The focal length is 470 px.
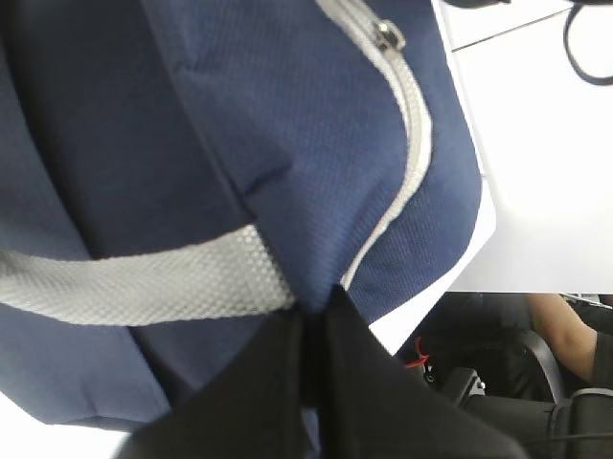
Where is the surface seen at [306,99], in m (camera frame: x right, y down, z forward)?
(0.000, -0.027, 0.112)

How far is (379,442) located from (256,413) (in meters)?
0.02

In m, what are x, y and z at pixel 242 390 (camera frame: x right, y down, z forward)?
(-0.010, 0.026, 0.071)

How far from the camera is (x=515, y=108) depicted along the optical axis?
698mm

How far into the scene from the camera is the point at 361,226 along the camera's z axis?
0.12m

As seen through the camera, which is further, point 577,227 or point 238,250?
point 577,227

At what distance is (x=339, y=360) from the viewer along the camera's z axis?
83 mm

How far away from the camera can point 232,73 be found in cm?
10.7

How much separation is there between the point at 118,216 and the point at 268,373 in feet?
0.25

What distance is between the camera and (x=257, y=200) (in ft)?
0.37

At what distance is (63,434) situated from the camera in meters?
0.25

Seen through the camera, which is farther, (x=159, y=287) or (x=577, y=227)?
(x=577, y=227)

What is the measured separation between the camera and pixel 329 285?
113mm

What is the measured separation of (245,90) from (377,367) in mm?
66

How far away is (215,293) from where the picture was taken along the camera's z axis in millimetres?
116

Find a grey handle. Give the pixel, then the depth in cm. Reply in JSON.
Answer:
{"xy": [145, 283], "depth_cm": 12.2}

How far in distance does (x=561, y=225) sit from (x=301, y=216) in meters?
0.75
